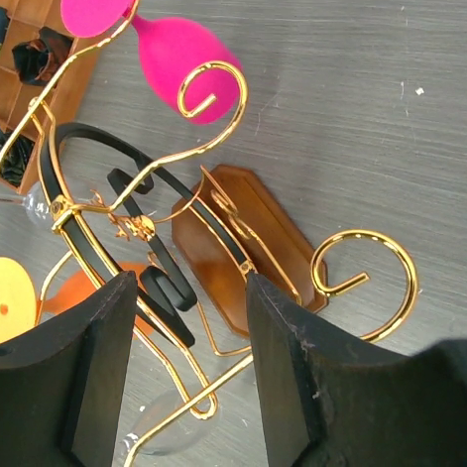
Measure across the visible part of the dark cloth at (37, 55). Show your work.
True size ≈ 9.0 cm
Edge pixels: (19, 78), (57, 32)
Size in the image = √((57 - 19)² + (78 - 32)²) = 60 px
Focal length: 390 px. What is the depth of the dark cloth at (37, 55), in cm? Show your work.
Distance = focal length · true size / size in the image = 390 · 9.0 / 60 = 58.5 cm
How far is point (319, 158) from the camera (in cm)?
45.0
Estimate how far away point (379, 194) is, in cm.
41.8
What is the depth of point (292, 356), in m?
0.079
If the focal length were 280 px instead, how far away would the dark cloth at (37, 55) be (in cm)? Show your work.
Distance = focal length · true size / size in the image = 280 · 9.0 / 60 = 42.0 cm
